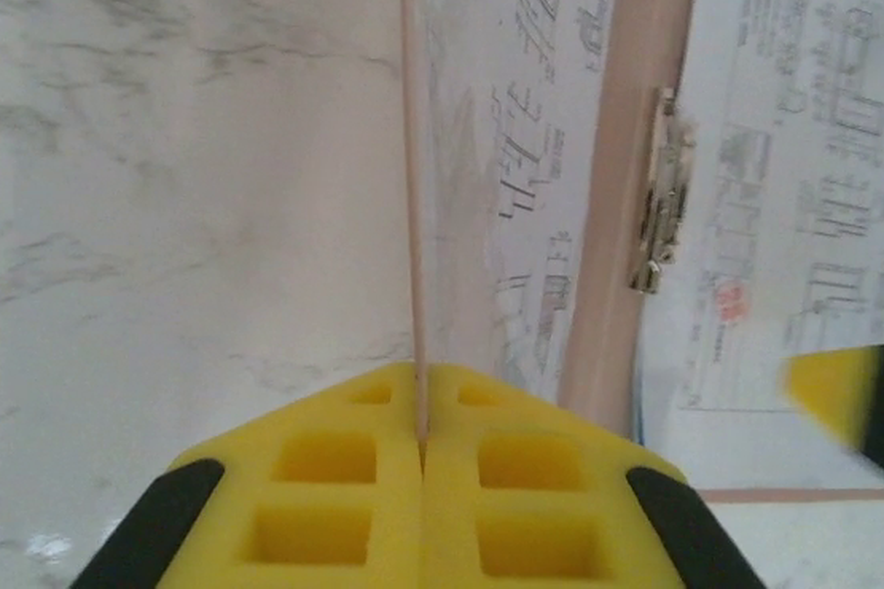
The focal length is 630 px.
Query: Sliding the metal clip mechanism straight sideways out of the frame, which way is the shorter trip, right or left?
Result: right
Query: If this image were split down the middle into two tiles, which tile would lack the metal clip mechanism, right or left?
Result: left
